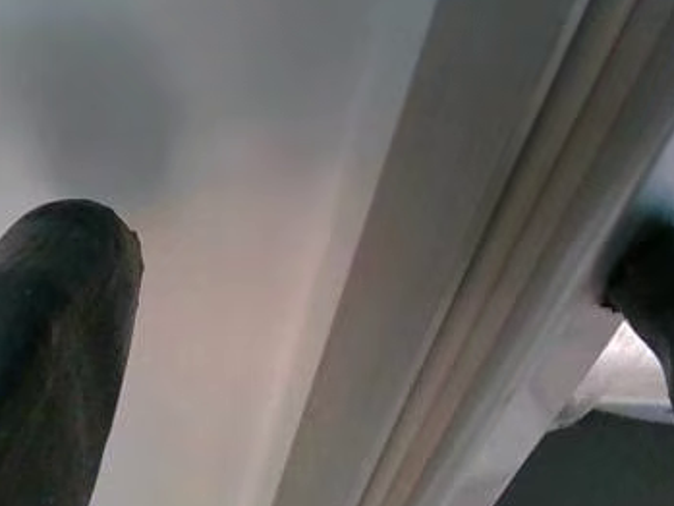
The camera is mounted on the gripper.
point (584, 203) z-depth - 0.094 meters
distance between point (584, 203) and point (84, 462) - 0.062 meters
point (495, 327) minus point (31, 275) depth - 0.041 meters
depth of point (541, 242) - 0.102 meters
